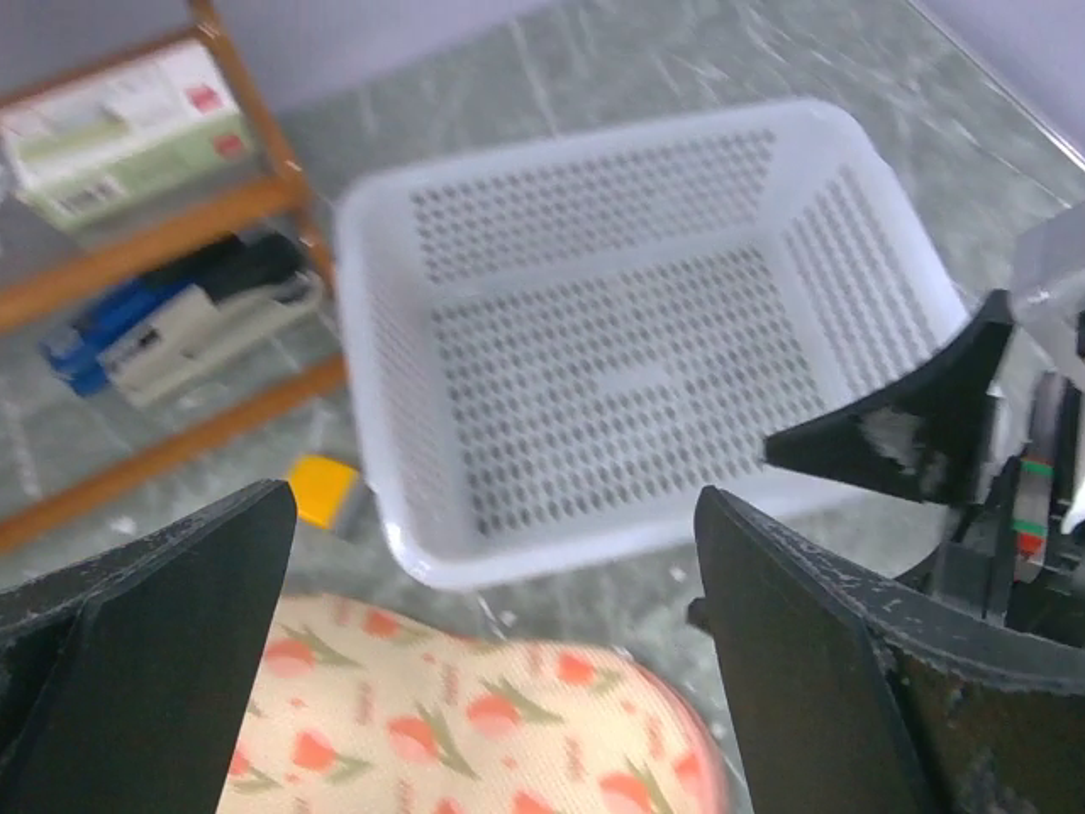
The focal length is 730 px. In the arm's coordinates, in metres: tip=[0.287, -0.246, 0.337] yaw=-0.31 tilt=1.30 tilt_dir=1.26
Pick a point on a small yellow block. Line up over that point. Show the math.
Small yellow block: at (322, 482)
Spot straight below the gripper: (506, 648)
Gap right in the image ≈ -0.121 m
Gap up in the image ≈ 0.101 m
Image right, in the arm's axes = (cos(yaw), sin(yaw)) = (cos(-0.31), sin(-0.31)) = (0.952, -0.305)
Image up, in the arm's axes = (-sin(yaw), cos(yaw)) = (0.305, 0.952)
Move = gap right * image right + gap up * image up = -0.121 * (0.952, -0.305) + 0.101 * (0.305, 0.952) = (-0.084, 0.133) m
New position = tip + move = (0.287, -0.246) + (-0.084, 0.133) = (0.203, -0.113) m
Distance to move = sqrt((-0.084)^2 + 0.133^2) = 0.157 m
Lined up already (within 0.02 m)? 0.157 >= 0.02, so no
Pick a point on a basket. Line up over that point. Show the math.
Basket: at (638, 289)
Spot straight below the gripper: (506, 648)
Gap right in the image ≈ 0.092 m
Gap up in the image ≈ 0.260 m
Image right, in the arm's axes = (cos(yaw), sin(yaw)) = (cos(-0.31), sin(-0.31)) = (0.952, -0.305)
Image up, in the arm's axes = (-sin(yaw), cos(yaw)) = (0.305, 0.952)
Move = gap right * image right + gap up * image up = 0.092 * (0.952, -0.305) + 0.260 * (0.305, 0.952) = (0.167, 0.219) m
New position = tip + move = (0.287, -0.246) + (0.167, 0.219) = (0.454, -0.027) m
Distance to move = sqrt(0.167^2 + 0.219^2) = 0.275 m
Lined up already (within 0.02 m)? 0.275 >= 0.02, so no
